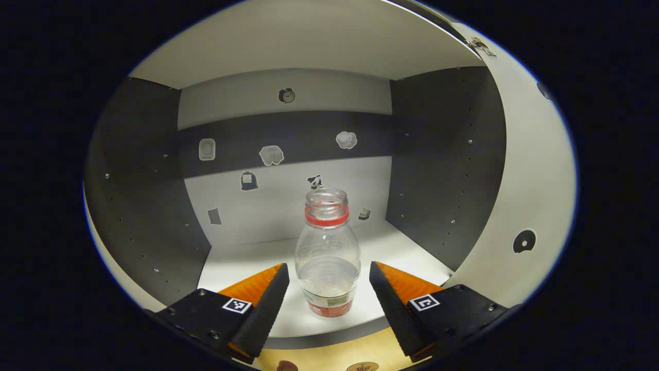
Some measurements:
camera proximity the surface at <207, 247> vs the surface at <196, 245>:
surface at <196, 245>
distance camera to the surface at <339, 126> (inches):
12.7
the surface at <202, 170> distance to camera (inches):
10.0
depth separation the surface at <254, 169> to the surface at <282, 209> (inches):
1.8
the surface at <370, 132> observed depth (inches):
13.7
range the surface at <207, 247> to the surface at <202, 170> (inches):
8.2
